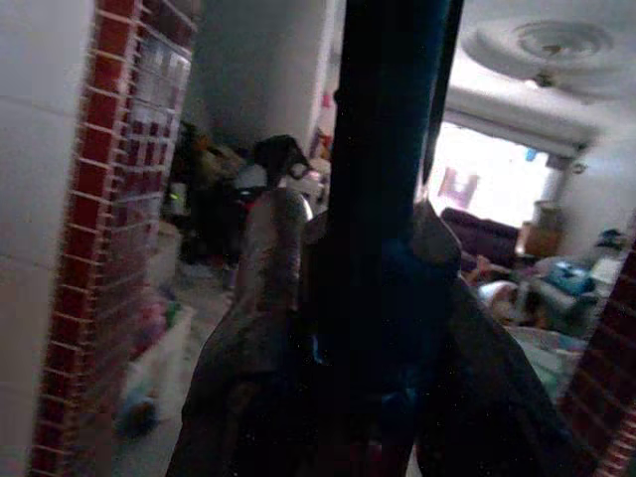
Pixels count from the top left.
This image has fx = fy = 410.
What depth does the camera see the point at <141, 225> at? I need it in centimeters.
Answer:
67.9 cm from the camera.
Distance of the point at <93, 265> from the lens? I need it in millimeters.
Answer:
I'd say 588 mm.
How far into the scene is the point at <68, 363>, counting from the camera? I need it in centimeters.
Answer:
Around 63.1 cm.
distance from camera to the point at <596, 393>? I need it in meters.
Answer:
The point at <596, 393> sits about 0.717 m away.
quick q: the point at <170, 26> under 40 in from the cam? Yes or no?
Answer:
Yes
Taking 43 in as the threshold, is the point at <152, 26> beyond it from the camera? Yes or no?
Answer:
No
